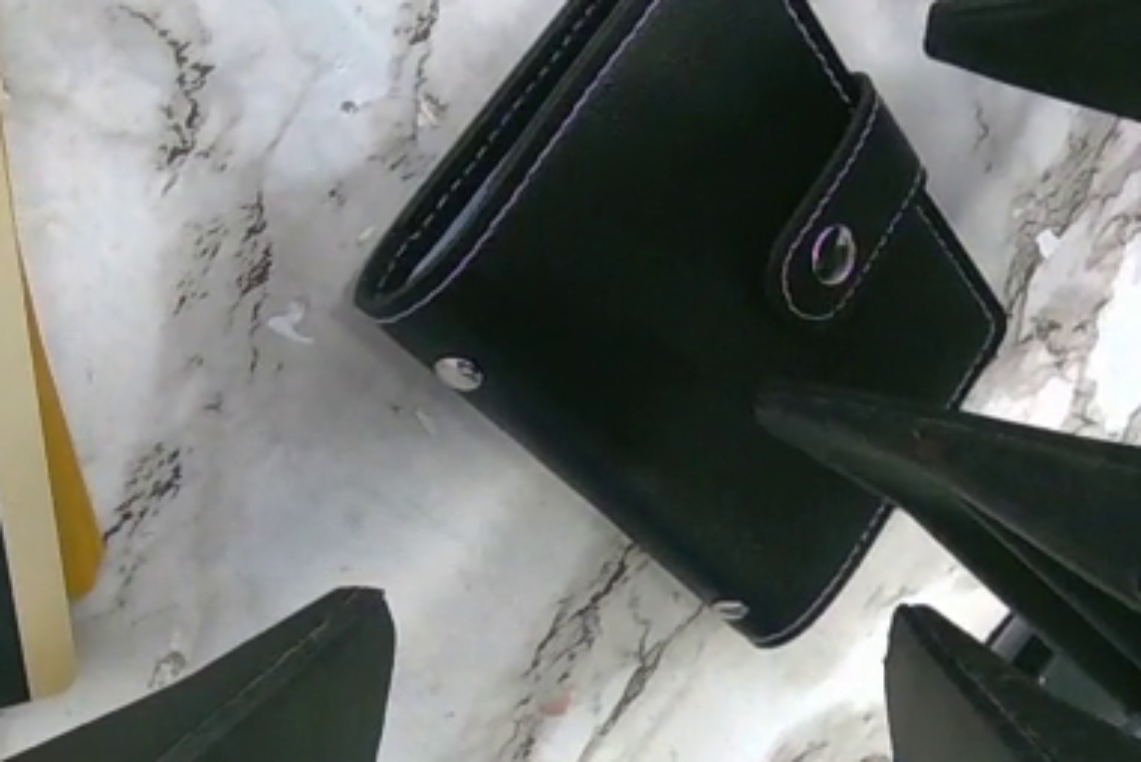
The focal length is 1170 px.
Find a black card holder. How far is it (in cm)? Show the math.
Location: (679, 219)
Edge pixels: (555, 471), (874, 91)
Apparent span = sqrt((874 - 555)^2 + (471 - 91)^2) = 496 px
Physical span: about 8.0 cm
Distance = focal length * physical span / apparent span = 1170 * 8.0 / 496 = 18.9 cm
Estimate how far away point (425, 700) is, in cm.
19.3
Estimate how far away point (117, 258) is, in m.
0.146
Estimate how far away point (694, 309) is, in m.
0.180
